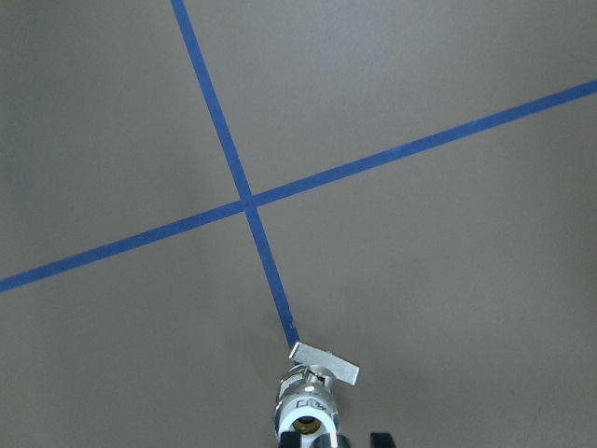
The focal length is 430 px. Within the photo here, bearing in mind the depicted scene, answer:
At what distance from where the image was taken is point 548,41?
348 millimetres

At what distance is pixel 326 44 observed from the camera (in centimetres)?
35.1

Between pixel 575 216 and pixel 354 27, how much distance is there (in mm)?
232

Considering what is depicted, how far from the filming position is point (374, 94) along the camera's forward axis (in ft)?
1.143

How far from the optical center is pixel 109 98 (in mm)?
354

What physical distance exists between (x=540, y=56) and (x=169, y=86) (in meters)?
0.303

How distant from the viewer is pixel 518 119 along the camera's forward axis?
345mm

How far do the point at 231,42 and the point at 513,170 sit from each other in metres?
0.250

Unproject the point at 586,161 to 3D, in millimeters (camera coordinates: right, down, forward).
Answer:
(230, -48, 342)

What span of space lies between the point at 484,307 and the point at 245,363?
0.193 metres

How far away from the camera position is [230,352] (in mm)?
342

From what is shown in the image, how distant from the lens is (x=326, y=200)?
34.5 centimetres

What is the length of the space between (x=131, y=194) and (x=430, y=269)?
247mm

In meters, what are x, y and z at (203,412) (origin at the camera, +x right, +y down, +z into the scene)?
(-0.075, 0.150, 0.340)

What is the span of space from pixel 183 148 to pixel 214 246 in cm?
8.4

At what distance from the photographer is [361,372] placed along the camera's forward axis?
338mm

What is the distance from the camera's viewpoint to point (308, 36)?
0.352 metres

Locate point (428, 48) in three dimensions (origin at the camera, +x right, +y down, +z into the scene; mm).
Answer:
(106, -142, 349)
